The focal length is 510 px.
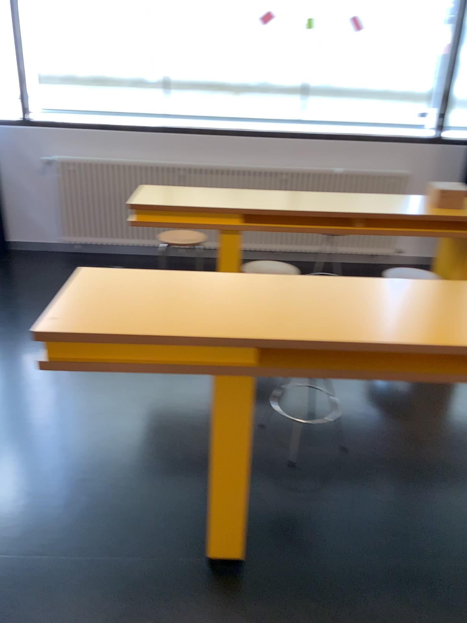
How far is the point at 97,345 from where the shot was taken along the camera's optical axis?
140cm

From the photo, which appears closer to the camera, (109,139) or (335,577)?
(335,577)

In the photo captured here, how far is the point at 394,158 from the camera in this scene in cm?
436

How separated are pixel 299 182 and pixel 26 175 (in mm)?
2336

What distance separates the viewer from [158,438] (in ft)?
7.71

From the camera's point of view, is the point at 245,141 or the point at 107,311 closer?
the point at 107,311

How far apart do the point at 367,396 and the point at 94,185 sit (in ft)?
9.68

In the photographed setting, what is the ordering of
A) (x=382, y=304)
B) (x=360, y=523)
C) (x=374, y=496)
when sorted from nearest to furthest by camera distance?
(x=382, y=304) → (x=360, y=523) → (x=374, y=496)

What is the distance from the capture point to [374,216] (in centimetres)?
282

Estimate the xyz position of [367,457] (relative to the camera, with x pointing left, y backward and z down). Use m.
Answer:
(-0.60, -2.28, 0.68)

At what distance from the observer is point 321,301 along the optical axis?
1.61m

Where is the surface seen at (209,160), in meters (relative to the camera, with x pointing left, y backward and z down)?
(0.20, -4.30, -1.21)

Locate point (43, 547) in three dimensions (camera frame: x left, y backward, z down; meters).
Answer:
(0.66, -1.79, 0.85)

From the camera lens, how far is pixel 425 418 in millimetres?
2568

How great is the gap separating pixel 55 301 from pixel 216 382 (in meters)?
0.54

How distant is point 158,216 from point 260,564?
5.97 feet

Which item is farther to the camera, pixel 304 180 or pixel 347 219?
pixel 304 180

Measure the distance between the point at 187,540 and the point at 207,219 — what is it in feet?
5.40

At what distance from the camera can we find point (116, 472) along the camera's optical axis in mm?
2135

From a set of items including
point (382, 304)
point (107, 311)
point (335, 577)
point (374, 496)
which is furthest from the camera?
point (374, 496)

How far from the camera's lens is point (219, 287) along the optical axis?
5.52 ft

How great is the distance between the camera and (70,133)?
4.29 meters

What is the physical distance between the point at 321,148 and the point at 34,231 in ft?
8.70
